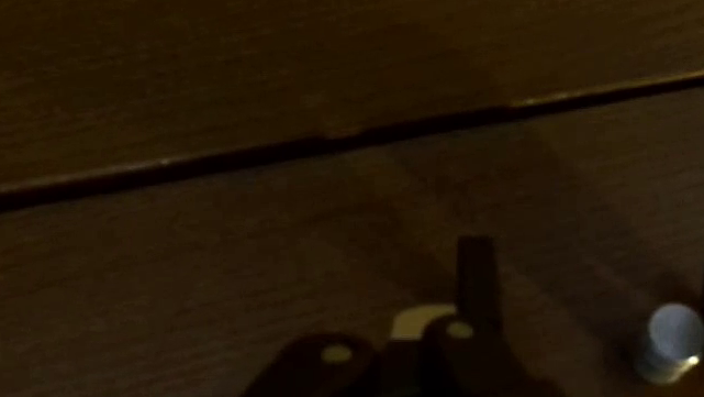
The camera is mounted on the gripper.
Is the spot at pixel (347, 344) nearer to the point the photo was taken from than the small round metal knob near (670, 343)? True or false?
True
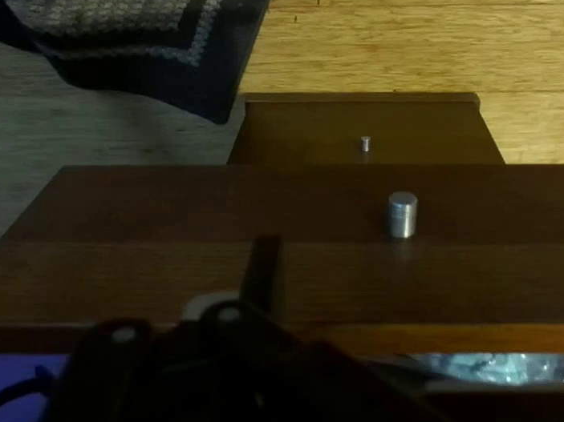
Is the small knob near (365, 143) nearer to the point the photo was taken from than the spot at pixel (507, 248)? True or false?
False
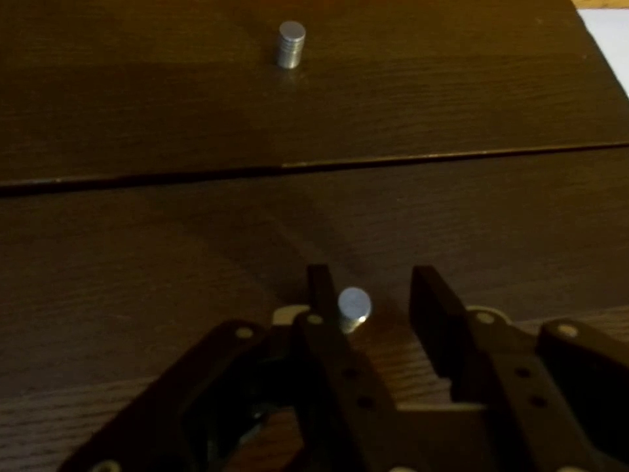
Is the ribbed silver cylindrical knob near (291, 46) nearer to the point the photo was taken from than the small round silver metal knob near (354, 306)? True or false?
False
